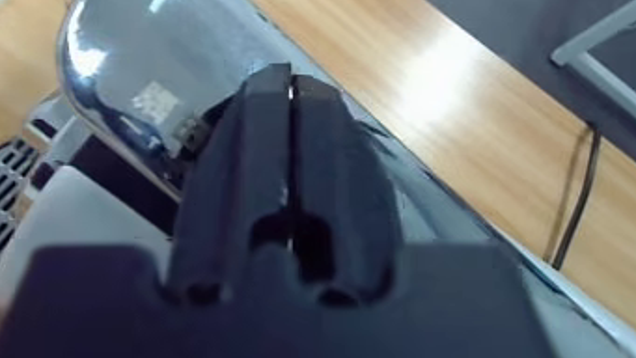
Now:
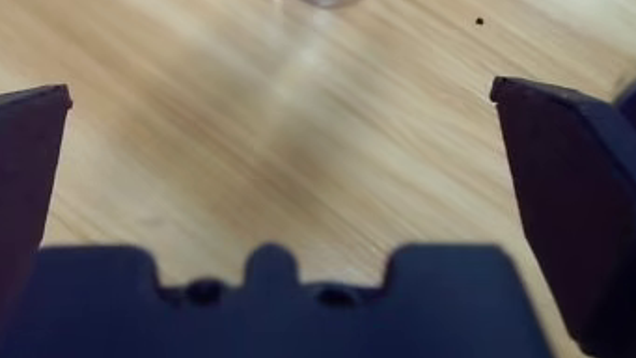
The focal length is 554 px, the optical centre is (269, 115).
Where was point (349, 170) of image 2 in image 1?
out of view
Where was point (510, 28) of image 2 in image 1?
out of view
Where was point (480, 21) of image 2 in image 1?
out of view
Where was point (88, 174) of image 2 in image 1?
out of view
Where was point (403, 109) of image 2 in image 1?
out of view
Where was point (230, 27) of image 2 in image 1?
out of view
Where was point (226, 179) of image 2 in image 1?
out of view
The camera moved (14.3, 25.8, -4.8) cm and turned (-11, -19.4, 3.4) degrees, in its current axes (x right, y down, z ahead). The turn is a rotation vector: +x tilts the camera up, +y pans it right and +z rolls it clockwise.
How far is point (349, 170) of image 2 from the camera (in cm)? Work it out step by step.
Same point in image 1: out of view, so can't triangulate
Estimated depth ≈ 31.9 cm
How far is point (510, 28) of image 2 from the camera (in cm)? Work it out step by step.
Same point in image 1: out of view, so can't triangulate
Estimated depth ≈ 34.3 cm
